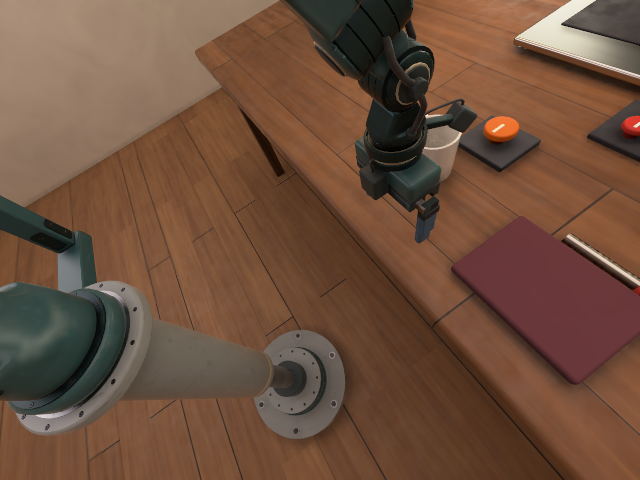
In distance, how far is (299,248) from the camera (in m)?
1.42

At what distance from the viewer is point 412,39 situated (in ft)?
0.74

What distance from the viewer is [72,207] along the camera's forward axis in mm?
2095

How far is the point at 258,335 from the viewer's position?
1.25m

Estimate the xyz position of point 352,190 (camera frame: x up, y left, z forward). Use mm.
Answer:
(104, -68, 576)

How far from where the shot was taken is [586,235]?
422 millimetres

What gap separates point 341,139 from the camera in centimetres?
65.8

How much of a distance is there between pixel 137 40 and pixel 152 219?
129.9cm

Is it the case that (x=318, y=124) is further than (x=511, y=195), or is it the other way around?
(x=318, y=124)

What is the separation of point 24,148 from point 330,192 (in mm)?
2681

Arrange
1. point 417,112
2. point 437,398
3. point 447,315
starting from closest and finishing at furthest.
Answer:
point 417,112 < point 447,315 < point 437,398

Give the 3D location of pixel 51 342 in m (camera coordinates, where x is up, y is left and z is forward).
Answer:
(-0.101, 0.264, 0.269)

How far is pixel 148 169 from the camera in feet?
6.86

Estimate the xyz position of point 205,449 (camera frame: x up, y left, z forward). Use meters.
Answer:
(-0.824, 0.451, 1.076)

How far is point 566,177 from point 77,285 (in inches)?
32.38

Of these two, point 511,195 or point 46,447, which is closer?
point 511,195

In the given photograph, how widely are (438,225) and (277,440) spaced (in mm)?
1021

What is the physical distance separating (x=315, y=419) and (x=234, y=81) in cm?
121.9

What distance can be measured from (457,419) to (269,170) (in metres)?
1.56

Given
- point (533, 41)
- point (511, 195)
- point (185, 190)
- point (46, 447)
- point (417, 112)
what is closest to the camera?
point (417, 112)

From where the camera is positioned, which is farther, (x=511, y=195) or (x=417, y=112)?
(x=511, y=195)

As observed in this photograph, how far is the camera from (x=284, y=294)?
1313 millimetres

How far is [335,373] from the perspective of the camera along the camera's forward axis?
1.05m
